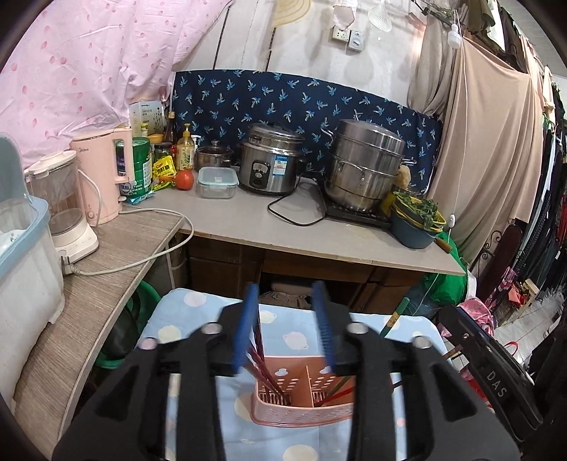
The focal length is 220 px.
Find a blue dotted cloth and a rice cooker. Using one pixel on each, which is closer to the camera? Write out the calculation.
Blue dotted cloth: at (184, 319), depth ≈ 37.2 cm
Rice cooker: at (269, 163), depth ≈ 77.5 cm
Comparison: 37.2 < 77.5
Answer: blue dotted cloth
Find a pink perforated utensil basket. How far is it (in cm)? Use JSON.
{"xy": [301, 408], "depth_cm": 16.1}
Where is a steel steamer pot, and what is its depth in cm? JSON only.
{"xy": [365, 167], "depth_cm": 69.4}
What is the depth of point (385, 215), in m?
0.820
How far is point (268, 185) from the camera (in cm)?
81.9
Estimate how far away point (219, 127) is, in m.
0.993
